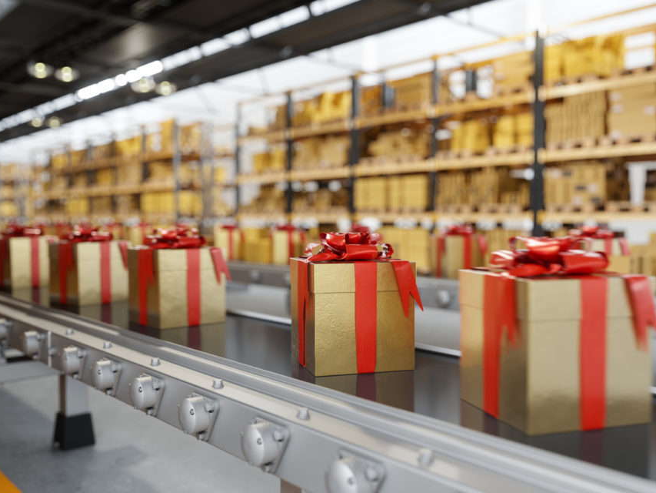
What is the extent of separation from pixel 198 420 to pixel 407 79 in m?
6.05

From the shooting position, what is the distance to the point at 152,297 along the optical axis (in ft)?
5.36

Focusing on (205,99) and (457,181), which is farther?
(205,99)

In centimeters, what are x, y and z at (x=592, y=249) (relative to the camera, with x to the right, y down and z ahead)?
(113, 1, 251)

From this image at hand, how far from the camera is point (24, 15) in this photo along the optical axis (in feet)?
29.6

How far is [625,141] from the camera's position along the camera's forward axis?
4.75m

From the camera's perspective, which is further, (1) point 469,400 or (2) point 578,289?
(1) point 469,400

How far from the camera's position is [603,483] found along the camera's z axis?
2.07ft

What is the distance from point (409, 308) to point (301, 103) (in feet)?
23.4

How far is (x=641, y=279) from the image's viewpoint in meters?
0.78

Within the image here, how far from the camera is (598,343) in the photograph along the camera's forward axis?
0.78m

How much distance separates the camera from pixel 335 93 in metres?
7.54

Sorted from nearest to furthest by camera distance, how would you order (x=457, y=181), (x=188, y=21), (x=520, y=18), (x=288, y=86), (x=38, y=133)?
1. (x=457, y=181)
2. (x=188, y=21)
3. (x=520, y=18)
4. (x=288, y=86)
5. (x=38, y=133)

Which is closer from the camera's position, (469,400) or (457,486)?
(457,486)

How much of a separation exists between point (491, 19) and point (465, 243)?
34.1 ft

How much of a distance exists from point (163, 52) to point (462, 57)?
21.6 feet

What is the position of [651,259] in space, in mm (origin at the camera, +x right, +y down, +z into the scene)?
(2461, 102, 4471)

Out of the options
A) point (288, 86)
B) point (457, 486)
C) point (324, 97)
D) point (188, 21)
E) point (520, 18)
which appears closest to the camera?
point (457, 486)

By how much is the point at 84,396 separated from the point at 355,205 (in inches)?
175

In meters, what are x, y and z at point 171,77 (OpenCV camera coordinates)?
(-3.33, -3.59, 12.65)

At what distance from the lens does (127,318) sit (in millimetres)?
1790

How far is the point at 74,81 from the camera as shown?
13124 mm

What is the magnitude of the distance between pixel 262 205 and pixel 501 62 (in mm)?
3922
